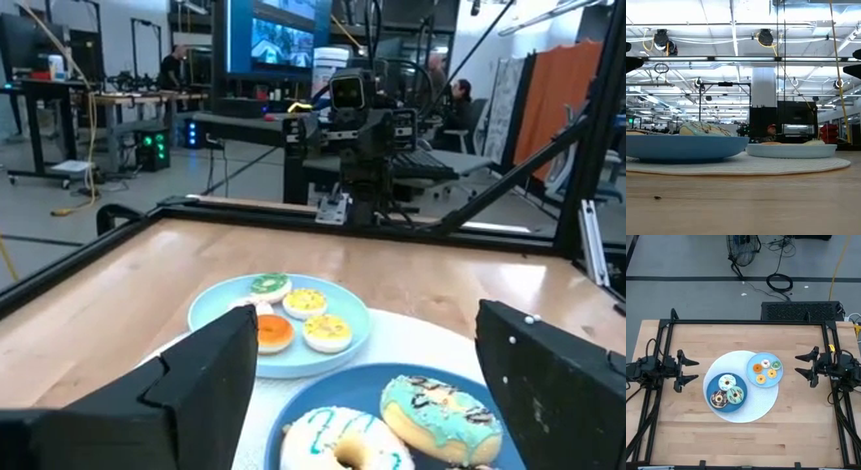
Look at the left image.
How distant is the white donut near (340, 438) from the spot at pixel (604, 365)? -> 22.4 cm
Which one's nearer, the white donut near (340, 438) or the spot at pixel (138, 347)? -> The white donut near (340, 438)
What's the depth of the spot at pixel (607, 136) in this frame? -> 66.3 cm
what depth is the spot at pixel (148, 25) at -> 487.7 cm
